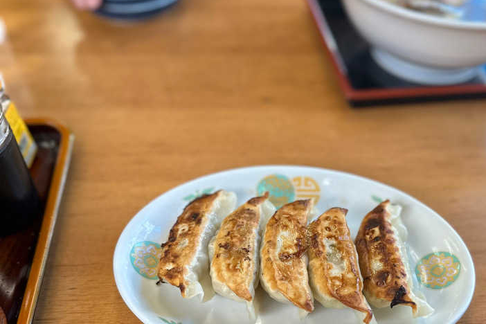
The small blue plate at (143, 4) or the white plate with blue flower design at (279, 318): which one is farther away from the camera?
The small blue plate
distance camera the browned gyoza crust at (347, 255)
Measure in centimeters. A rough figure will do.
Approximately 41 cm
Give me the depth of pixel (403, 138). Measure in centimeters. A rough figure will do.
Approximately 54 cm
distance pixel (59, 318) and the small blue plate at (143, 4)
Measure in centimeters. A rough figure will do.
Approximately 37 cm
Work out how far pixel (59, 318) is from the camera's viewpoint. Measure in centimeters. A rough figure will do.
Approximately 41 cm
